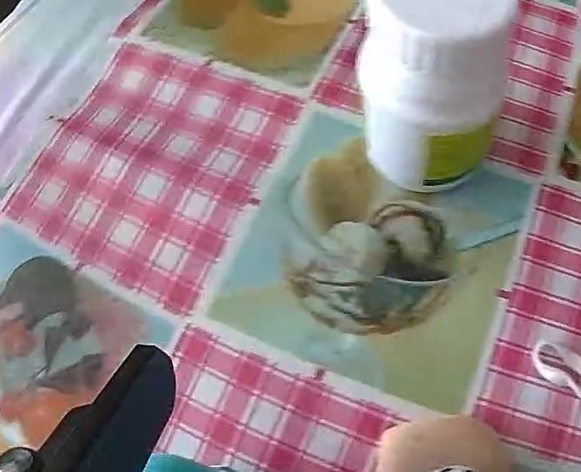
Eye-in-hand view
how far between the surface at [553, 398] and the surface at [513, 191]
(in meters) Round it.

0.10

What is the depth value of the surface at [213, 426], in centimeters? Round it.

20

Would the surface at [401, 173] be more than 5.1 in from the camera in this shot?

yes

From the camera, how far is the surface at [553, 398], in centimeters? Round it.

18

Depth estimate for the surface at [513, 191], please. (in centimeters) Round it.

23

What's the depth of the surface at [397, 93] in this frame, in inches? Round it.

7

